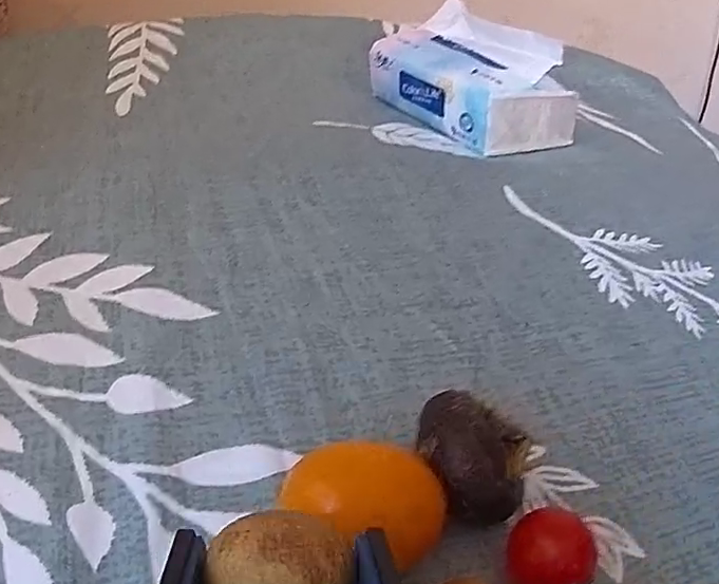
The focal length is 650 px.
A straight line from the bench at (286, 278) to the brown fruit at (279, 577) would be 18.3 cm long.
A straight line from the point at (182, 315) to the point at (500, 59) would be 29.0 cm long.
A straight line from the point at (636, 473) to the point at (326, 534) would be 14.5 cm long.
A straight line from the point at (36, 404) to the point at (497, 233) would be 23.0 cm long.
The camera is separated from the brown fruit at (279, 577) by 10.1 cm.
